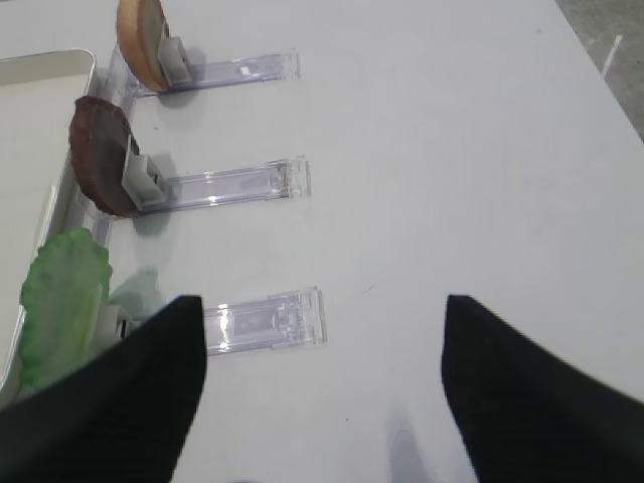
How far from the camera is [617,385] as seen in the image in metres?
0.299

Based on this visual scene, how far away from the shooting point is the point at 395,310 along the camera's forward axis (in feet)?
1.113

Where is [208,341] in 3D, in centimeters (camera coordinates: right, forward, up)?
(-8.0, 34.0, -8.0)

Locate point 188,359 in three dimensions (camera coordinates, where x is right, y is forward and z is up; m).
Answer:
(-0.030, 0.108, -0.029)

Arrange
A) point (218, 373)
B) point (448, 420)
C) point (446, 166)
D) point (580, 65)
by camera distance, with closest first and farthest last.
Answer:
point (448, 420), point (218, 373), point (446, 166), point (580, 65)

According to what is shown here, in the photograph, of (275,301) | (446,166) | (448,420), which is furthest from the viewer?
(446,166)

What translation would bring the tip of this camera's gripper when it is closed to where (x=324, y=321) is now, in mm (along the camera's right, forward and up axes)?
(0, 217, -41)

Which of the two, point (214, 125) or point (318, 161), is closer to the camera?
point (318, 161)

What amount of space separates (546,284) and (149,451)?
1.023 feet

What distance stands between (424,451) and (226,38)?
0.444 meters

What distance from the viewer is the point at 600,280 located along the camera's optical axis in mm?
337

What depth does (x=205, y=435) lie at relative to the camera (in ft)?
1.005

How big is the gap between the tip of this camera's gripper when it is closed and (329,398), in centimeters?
20.6

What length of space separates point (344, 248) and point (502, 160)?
15.1cm

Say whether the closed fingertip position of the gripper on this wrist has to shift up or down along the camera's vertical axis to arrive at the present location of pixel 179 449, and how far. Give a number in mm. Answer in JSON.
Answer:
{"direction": "down", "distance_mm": 23}

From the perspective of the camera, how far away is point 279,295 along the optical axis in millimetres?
354

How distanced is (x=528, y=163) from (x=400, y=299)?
0.160m

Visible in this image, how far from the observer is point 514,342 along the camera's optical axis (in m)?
0.093

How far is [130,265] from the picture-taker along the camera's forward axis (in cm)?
38.1

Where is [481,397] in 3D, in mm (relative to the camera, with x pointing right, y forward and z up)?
(31, 97, -34)

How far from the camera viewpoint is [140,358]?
87 mm

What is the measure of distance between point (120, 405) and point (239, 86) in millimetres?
445

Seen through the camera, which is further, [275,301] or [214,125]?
[214,125]

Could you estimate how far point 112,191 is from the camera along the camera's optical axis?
1.169ft

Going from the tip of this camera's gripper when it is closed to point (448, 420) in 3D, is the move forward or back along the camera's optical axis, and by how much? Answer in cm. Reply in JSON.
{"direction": "forward", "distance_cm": 17.5}

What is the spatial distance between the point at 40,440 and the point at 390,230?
326mm
